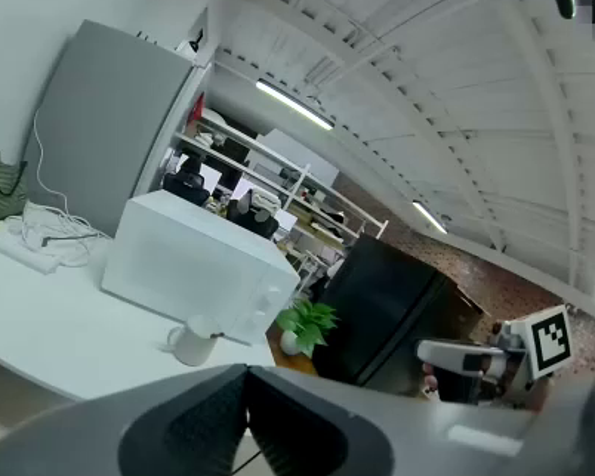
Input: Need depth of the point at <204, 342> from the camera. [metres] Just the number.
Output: 0.391
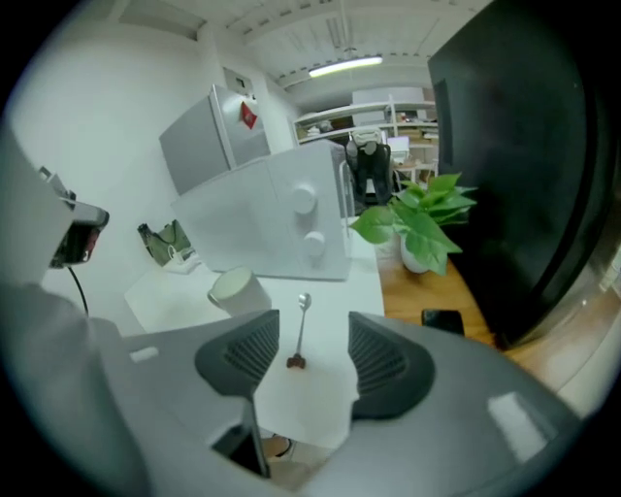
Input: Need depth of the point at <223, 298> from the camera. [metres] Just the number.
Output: 0.209
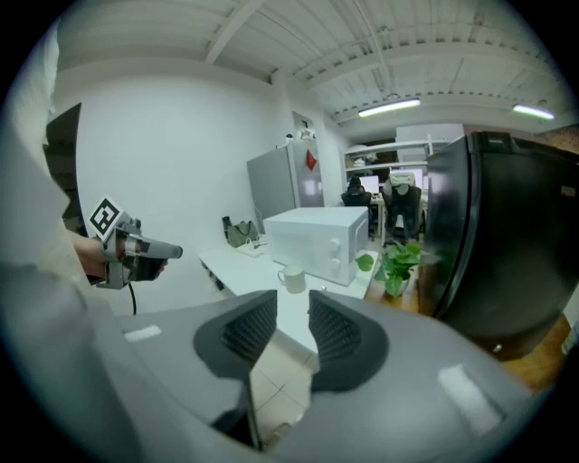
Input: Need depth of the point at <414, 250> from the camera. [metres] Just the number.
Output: 0.360
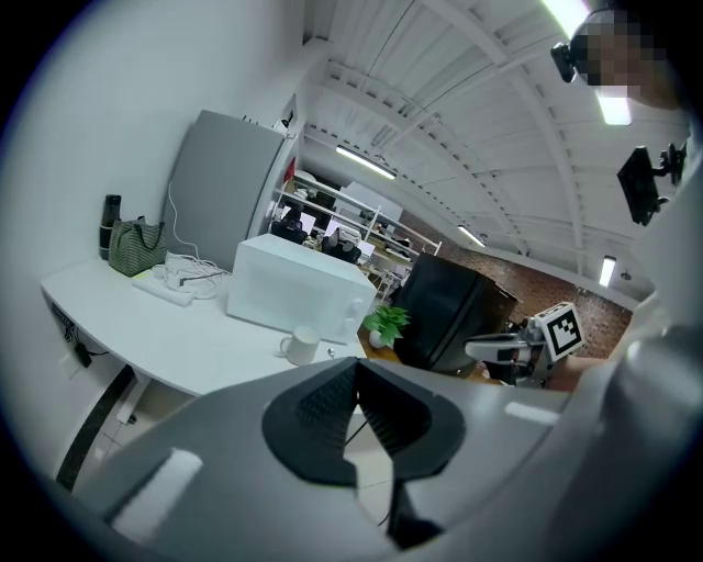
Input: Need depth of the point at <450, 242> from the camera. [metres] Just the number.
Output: 5.054
